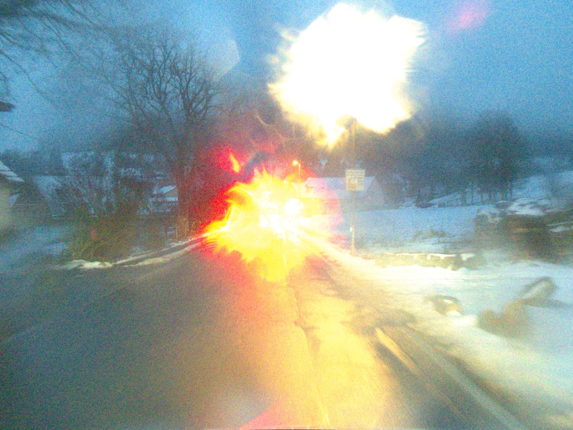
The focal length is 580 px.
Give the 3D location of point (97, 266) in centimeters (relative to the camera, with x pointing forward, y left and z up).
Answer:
(2023, 658, -170)

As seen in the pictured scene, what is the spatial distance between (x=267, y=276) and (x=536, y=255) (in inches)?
410

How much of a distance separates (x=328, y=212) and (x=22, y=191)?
53.1 m

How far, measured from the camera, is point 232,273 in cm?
1496

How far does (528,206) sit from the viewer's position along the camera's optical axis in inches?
783

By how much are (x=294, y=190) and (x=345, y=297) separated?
61.9m

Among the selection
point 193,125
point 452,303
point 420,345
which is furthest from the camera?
point 193,125

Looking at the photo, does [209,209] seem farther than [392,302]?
Yes

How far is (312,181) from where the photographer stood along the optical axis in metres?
72.3

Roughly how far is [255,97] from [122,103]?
34.5ft

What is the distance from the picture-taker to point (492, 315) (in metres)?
7.24

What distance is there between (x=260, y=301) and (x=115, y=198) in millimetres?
20093

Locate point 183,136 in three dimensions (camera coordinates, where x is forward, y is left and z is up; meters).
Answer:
(46.82, 8.35, 6.06)

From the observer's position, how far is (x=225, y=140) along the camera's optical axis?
46.7 meters

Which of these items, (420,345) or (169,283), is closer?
(420,345)

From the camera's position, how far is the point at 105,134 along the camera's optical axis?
47.9 meters

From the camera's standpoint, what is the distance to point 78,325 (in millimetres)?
8089

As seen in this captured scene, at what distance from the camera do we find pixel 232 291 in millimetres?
11316

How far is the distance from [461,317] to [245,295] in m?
4.34

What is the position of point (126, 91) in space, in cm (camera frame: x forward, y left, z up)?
(4477, 1237, 907)

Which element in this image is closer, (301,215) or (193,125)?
(193,125)

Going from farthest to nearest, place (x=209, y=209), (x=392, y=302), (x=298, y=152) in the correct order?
(x=298, y=152) → (x=209, y=209) → (x=392, y=302)

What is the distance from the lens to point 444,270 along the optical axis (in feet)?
47.1
